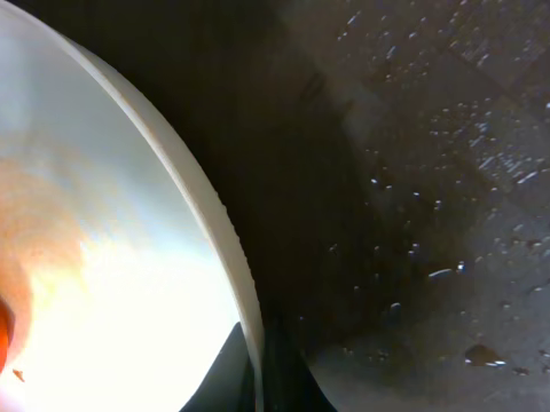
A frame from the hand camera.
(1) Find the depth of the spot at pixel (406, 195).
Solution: Around 8.2 cm.
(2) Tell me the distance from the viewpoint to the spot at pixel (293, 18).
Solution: Maybe 8.2 cm.
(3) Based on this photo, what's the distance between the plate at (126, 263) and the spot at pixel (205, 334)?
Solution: 3.3 cm
